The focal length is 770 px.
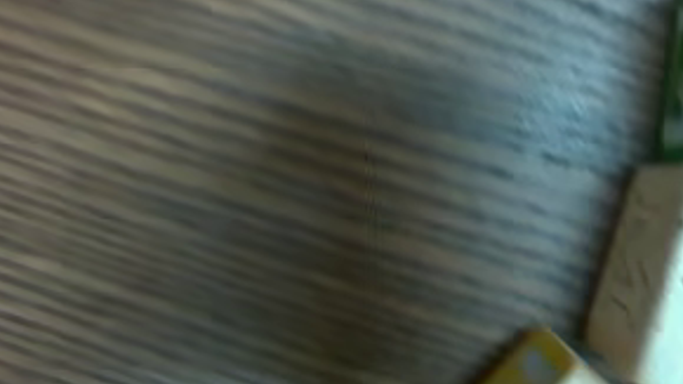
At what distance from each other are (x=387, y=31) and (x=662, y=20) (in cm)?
4.6

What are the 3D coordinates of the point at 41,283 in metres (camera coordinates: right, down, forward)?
(-0.053, 0.016, 0.136)

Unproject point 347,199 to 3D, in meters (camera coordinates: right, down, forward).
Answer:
(0.001, 0.001, 0.131)

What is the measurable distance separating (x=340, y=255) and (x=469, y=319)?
0.03m

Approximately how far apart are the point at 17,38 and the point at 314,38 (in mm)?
53

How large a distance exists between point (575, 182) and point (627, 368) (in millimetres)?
36

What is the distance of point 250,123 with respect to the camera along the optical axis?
132 millimetres

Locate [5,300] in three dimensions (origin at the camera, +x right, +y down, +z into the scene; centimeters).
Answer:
(-5.9, 1.9, 13.7)

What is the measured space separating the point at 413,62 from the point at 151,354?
68mm

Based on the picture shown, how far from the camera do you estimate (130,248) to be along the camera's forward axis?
5.30 inches

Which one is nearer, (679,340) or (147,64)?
(679,340)

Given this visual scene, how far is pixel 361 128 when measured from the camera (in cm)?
13.1

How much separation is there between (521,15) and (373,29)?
0.082ft

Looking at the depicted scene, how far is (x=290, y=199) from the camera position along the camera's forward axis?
0.433ft

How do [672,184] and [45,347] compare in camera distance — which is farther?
[45,347]

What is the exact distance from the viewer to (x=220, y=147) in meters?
0.13

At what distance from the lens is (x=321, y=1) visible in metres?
0.13

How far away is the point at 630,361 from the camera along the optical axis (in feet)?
0.33

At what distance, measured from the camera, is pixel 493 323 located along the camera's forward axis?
0.424 ft

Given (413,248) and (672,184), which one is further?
(413,248)

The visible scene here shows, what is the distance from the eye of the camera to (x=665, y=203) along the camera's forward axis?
0.11 m
